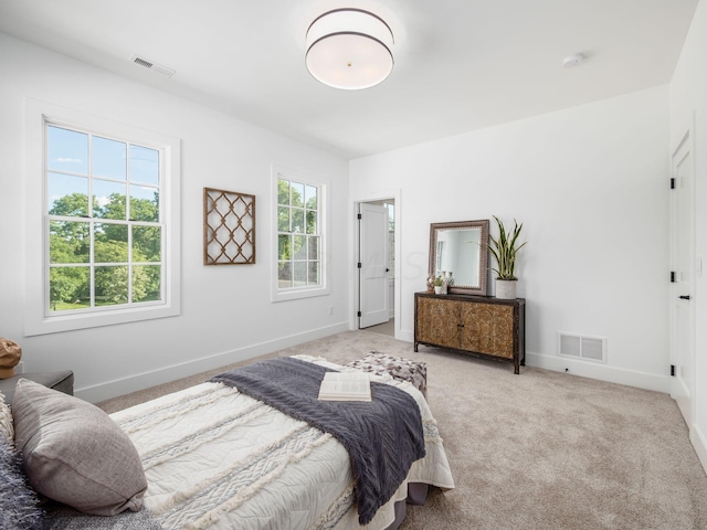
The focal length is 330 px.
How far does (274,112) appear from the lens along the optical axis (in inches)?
137

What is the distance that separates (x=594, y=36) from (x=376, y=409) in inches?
111

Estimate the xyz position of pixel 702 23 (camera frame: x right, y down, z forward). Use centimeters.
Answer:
(204, -141, 195)

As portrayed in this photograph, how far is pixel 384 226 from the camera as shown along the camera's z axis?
19.2 feet

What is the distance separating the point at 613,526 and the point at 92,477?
2058mm

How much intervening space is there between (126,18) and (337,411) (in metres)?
2.68

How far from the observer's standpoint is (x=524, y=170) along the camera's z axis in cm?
367

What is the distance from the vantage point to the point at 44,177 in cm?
247

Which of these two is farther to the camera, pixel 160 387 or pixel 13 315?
pixel 160 387

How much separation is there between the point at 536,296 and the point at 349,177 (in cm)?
313

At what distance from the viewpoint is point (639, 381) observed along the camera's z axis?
304 cm

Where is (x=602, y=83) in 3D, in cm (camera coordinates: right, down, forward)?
(218, -159, 291)

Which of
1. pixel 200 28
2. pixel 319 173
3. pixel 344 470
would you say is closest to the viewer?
pixel 344 470

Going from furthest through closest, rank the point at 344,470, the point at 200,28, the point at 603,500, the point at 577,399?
the point at 577,399 > the point at 200,28 > the point at 603,500 > the point at 344,470

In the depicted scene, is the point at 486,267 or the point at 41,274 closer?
the point at 41,274

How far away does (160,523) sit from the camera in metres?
0.87

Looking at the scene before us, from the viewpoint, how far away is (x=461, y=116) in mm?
3590

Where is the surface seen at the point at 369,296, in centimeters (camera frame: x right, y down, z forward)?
(27, 52, 554)

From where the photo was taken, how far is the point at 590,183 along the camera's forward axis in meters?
3.28

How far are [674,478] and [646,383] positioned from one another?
150 centimetres

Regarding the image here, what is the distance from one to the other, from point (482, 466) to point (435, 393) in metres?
0.98

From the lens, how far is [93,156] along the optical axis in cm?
275

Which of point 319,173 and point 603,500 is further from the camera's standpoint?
point 319,173
